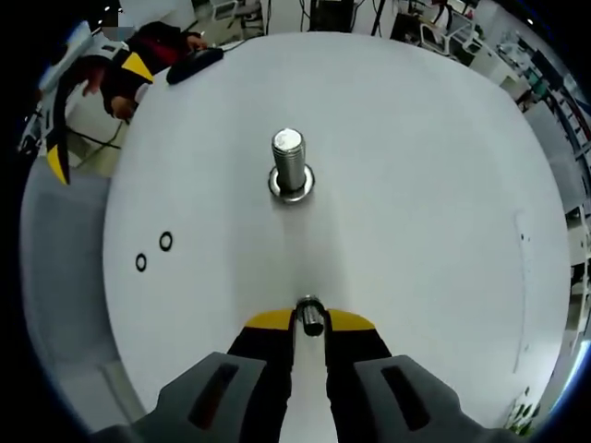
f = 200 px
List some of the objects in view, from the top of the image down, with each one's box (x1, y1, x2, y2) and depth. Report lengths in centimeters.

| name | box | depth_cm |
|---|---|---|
| silver threaded bolt | [271, 128, 306, 193] | 9.9 |
| metal washer | [269, 164, 315, 204] | 14.6 |

